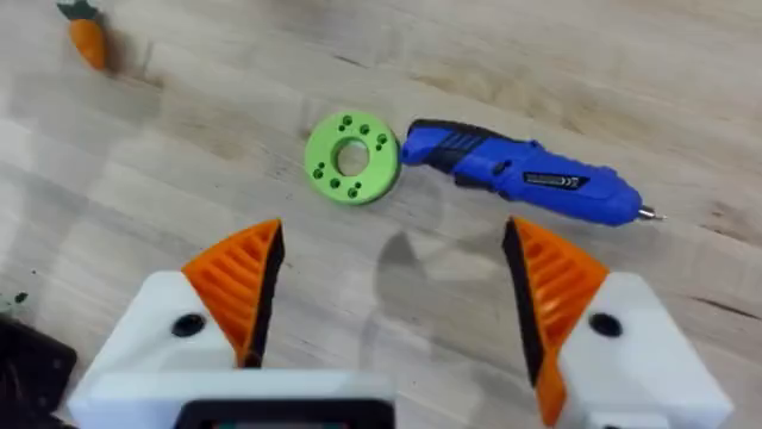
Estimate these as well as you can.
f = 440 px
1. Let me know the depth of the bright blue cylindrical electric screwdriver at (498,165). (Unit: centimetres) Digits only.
36.6
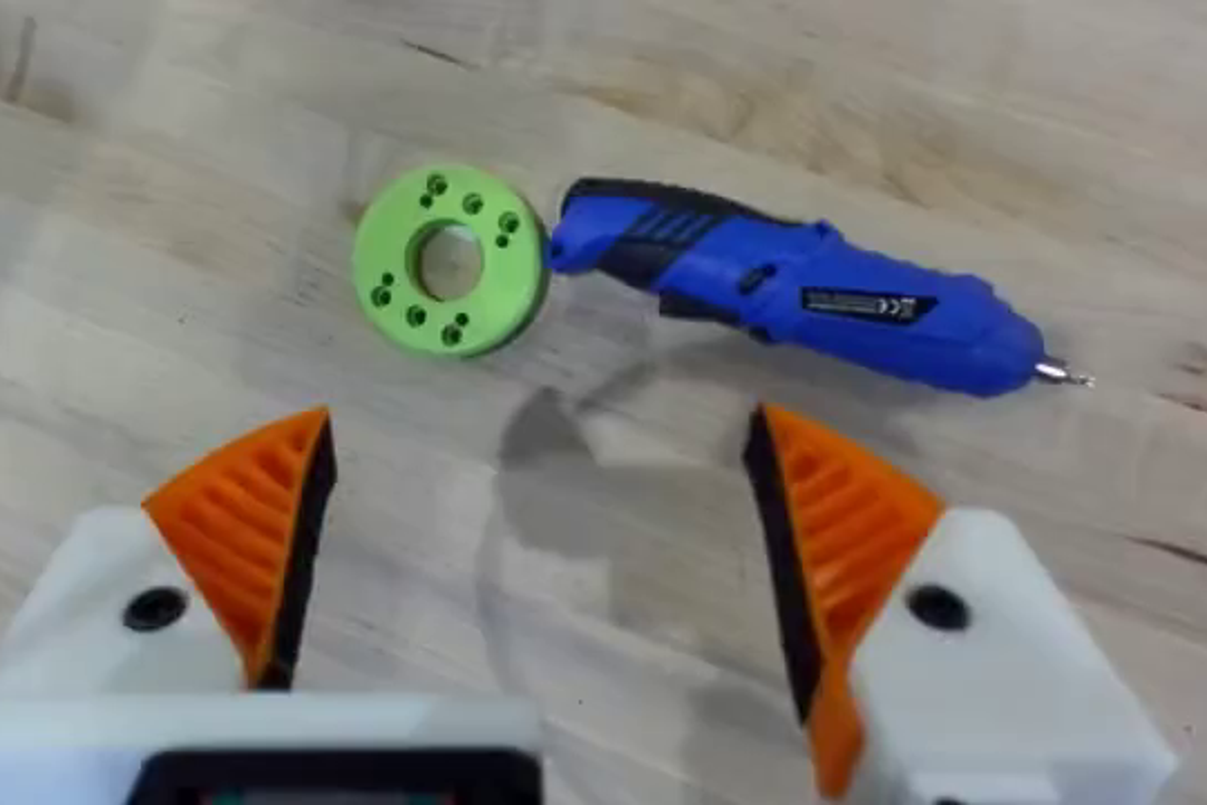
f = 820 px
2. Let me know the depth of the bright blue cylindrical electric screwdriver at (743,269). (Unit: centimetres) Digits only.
31.9
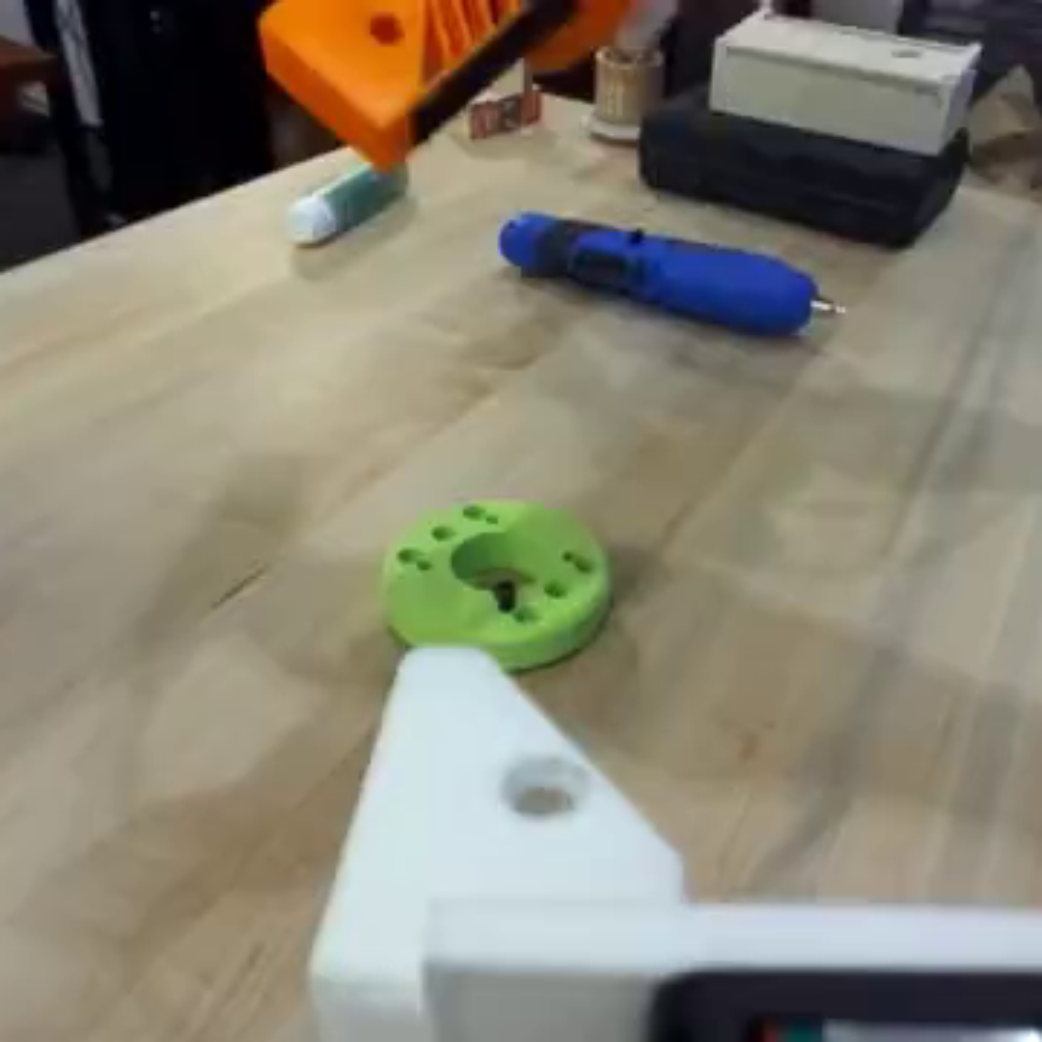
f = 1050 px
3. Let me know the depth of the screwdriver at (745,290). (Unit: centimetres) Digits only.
62.3
